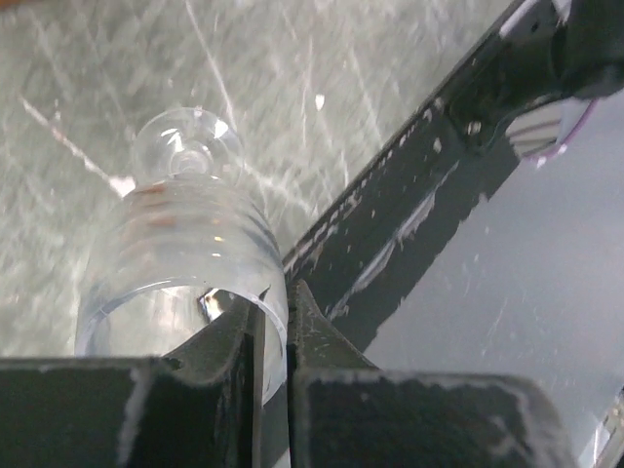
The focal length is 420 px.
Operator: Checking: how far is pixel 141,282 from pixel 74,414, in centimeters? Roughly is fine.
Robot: They're about 9 cm apart.
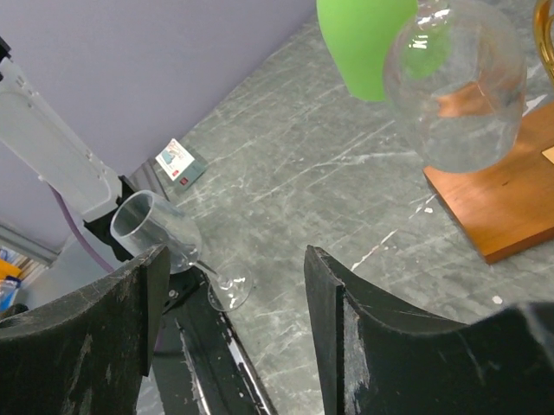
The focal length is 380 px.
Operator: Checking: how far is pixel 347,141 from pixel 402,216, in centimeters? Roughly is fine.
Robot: They're about 15 cm apart.
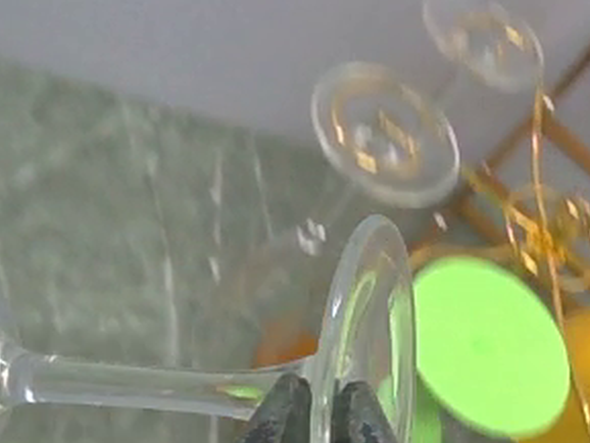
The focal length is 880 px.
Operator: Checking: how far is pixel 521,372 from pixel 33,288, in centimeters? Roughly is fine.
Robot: They're about 43 cm apart.
